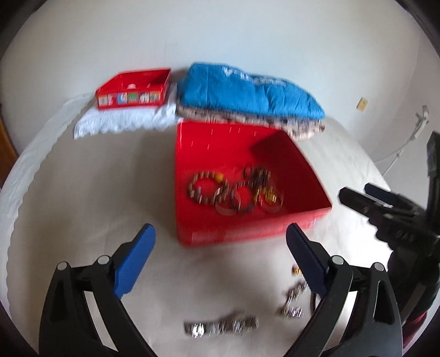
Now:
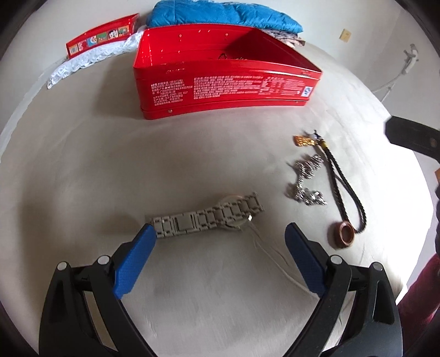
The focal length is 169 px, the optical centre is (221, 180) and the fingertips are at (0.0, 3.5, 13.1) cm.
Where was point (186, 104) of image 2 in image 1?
[215, 234]
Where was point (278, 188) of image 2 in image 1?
[270, 312]
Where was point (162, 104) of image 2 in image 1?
[195, 230]
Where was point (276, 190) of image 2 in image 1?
[269, 313]
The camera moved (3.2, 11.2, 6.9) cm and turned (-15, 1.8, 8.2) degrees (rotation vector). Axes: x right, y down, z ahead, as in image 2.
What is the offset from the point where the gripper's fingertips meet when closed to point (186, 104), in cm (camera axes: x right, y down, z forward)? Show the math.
Same point in image 1: (215, 234)
Lens distortion: too large to triangulate
Depth ≈ 17.5 cm
Right of the camera ≈ -3.9 cm
Down from the camera ≈ -8.6 cm
Offset = (right, down, depth) − fingertips = (-3.9, -8.6, 17.5) − (0.0, 3.5, 13.1) = (-3.9, -12.1, 4.4) cm
Between the fingers? no
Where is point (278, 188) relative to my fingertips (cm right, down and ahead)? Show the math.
Same point in image 1: (270, 312)
Lens distortion: too large to triangulate
Depth ≈ 15.5 cm
Right of the camera ≈ 5.4 cm
Down from the camera ≈ 0.8 cm
Offset = (right, down, depth) − fingertips = (5.4, 0.8, 15.5) − (0.0, 3.5, 13.1) = (5.4, -2.7, 2.4) cm
Between the fingers? no
